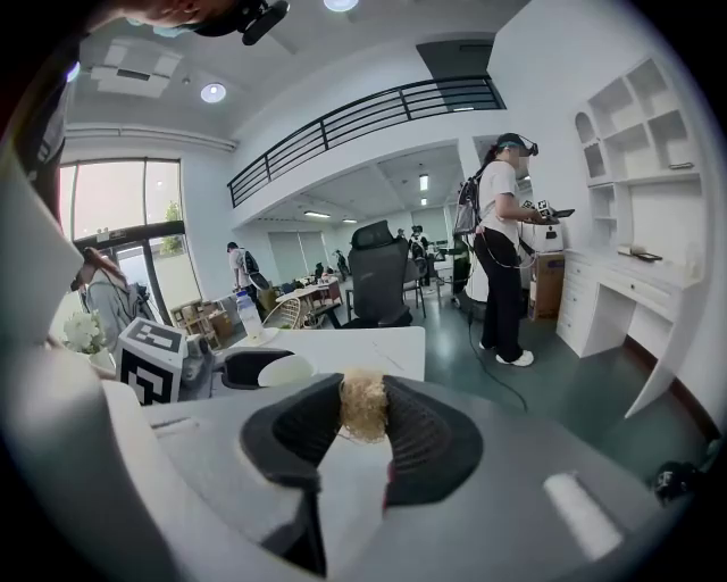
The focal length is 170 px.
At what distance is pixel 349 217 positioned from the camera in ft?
17.342

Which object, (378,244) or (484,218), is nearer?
(484,218)

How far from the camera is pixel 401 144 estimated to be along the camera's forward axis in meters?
2.105

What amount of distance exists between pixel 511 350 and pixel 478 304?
747 millimetres

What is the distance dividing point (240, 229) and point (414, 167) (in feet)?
15.371

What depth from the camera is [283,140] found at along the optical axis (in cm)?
267.7

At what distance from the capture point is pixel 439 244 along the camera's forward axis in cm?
553.0

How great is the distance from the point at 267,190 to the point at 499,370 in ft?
14.996

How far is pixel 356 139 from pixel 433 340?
316.8 centimetres

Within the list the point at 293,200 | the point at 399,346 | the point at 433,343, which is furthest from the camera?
the point at 293,200

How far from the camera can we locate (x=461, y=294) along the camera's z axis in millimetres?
1940

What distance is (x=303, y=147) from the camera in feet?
8.786

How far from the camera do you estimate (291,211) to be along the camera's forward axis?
14.857 feet

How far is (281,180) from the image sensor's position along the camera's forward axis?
2.880m

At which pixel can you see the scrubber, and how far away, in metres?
(365, 402), 0.090 metres

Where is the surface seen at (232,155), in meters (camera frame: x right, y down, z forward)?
(-3.728, -3.835, 3.324)

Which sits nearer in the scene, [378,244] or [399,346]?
[399,346]

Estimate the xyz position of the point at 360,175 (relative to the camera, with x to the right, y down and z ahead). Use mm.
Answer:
(-85, -2475, 3260)
